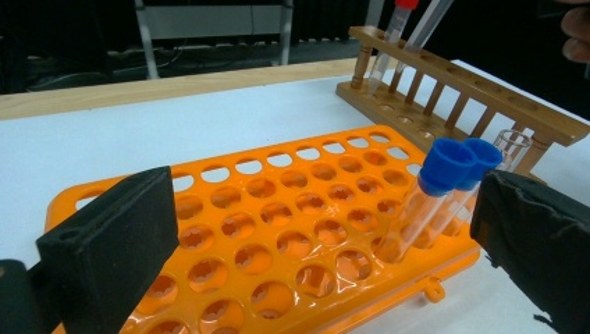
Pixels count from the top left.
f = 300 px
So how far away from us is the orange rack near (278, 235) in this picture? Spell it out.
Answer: sixteen centimetres
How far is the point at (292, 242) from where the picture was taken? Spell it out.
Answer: sixteen centimetres
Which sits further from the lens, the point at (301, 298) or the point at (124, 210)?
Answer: the point at (301, 298)
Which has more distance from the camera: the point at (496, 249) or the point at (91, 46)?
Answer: the point at (91, 46)
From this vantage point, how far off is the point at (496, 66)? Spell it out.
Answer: eighty-nine centimetres
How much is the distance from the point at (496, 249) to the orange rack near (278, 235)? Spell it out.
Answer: ten centimetres
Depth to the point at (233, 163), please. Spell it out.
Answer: twenty centimetres
